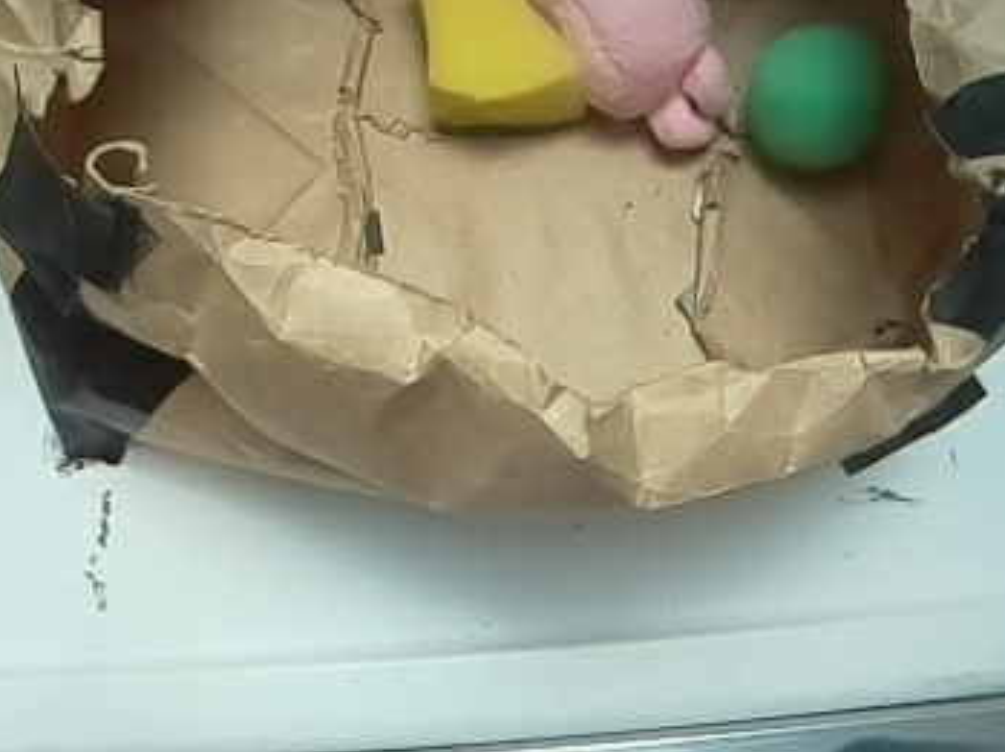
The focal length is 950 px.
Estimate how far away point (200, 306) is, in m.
0.177
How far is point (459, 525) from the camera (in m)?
0.284
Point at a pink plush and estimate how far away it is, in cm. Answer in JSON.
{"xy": [617, 4], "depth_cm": 26.1}
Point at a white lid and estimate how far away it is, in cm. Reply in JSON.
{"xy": [482, 597], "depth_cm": 28.2}
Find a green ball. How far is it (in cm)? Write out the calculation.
Pixel: (813, 93)
Opposite edges: (810, 24), (810, 171)
Size in the image = 171 - 24 = 147 px
True size ≈ 4.1 cm
Distance = focal length × true size / size in the image = 950 × 4.1 / 147 = 26.5 cm
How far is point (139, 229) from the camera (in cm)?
16.9
